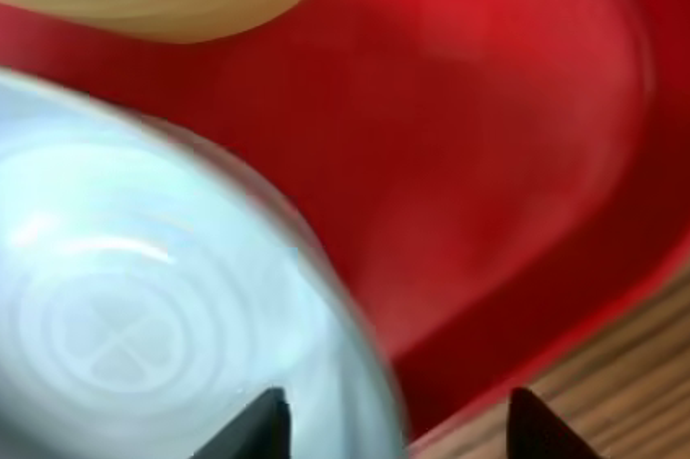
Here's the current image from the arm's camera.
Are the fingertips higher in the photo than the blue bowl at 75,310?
no
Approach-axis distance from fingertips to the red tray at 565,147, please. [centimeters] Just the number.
3.7
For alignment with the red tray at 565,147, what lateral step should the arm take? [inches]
right: 1.4
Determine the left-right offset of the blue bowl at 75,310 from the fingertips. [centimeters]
left: 6.5
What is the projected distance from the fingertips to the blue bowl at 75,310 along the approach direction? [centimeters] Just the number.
1.6
